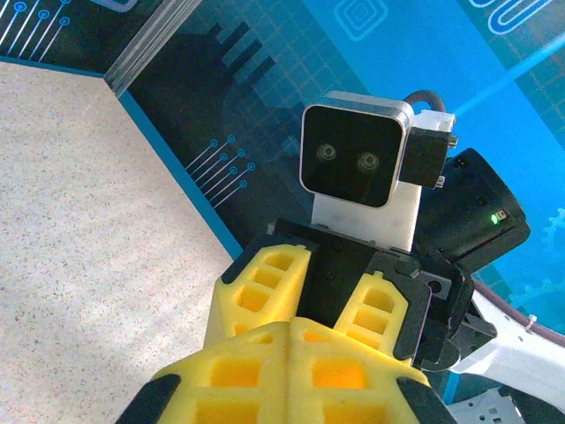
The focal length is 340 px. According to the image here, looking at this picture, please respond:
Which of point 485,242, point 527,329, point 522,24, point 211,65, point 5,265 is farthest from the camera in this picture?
point 211,65

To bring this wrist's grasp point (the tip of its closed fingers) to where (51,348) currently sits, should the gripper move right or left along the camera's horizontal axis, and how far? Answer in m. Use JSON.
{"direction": "left", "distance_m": 0.252}

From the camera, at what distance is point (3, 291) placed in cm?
36.4

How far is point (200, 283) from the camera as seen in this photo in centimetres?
60.4

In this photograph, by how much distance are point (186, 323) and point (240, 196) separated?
315 millimetres

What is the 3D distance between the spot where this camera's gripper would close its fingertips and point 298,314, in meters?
0.067

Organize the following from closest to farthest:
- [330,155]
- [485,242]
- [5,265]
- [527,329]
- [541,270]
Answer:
[330,155] → [485,242] → [527,329] → [5,265] → [541,270]

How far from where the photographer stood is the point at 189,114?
757 mm

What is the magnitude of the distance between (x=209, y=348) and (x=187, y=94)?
75.7cm

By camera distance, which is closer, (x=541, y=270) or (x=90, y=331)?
(x=90, y=331)

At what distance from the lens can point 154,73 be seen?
0.761 m

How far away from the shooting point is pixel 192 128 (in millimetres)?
763

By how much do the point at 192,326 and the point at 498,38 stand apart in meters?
0.671

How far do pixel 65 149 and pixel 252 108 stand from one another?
13.67 inches

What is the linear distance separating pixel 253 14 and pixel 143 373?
2.112 feet

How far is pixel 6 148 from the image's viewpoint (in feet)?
1.514

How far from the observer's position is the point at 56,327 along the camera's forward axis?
385 millimetres

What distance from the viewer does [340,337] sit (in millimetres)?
77

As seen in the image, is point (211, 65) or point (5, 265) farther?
point (211, 65)

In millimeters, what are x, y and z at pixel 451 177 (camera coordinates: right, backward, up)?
(105, -213, 21)

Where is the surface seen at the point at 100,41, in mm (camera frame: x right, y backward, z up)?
(-359, -670, 334)

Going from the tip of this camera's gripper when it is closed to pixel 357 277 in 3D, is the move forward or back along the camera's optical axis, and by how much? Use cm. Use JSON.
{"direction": "forward", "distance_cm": 6.3}

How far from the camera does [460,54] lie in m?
0.571

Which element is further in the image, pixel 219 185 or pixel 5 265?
pixel 219 185

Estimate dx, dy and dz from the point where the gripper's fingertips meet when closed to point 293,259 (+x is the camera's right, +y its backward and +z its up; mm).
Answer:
(3, -51, 14)

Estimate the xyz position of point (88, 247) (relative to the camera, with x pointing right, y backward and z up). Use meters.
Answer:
(-0.269, -0.474, -0.050)

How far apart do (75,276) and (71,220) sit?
8.8 centimetres
